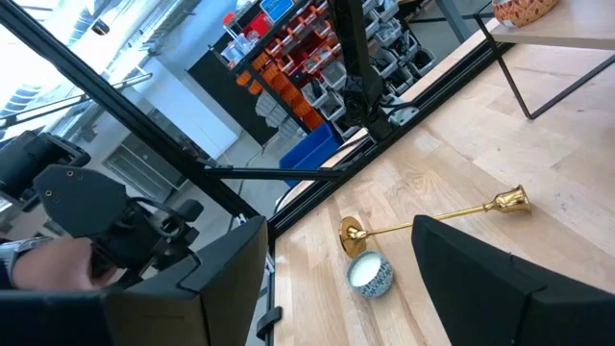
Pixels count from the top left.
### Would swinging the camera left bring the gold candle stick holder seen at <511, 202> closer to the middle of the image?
no

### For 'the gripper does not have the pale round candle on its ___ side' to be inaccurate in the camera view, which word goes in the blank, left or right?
right

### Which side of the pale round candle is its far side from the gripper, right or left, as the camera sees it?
right

